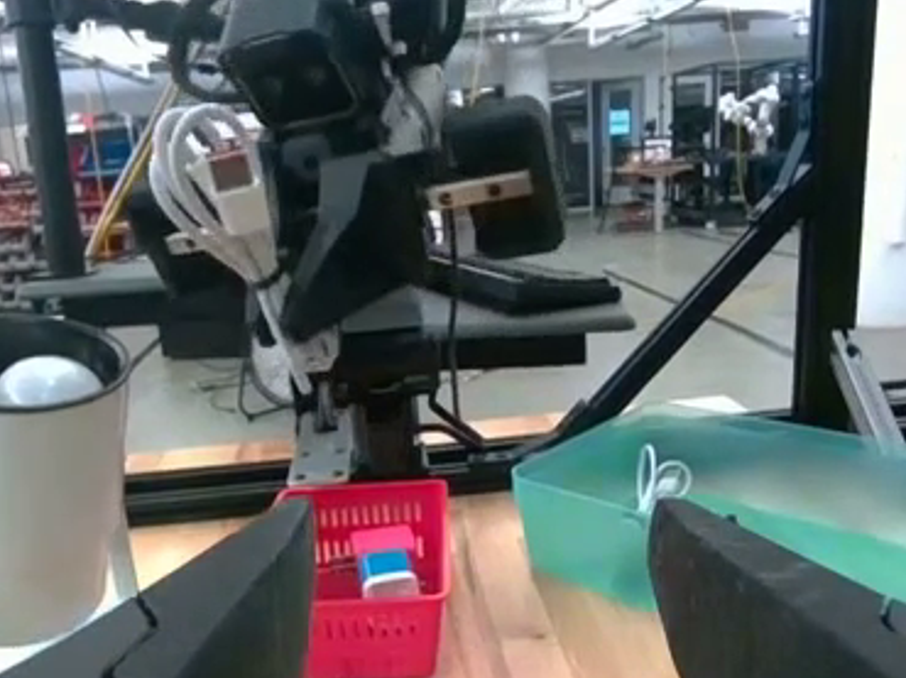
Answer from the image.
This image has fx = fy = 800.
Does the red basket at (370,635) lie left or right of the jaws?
For the red basket at (370,635), it's left.
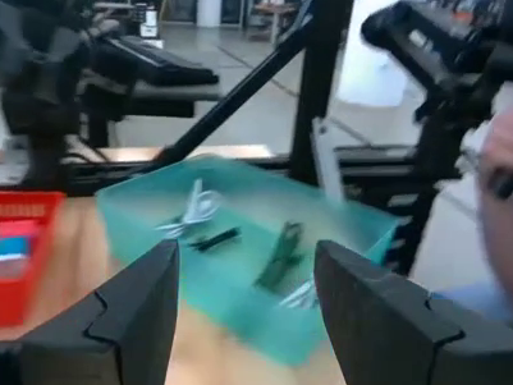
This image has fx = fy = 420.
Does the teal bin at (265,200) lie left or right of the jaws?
For the teal bin at (265,200), it's right.
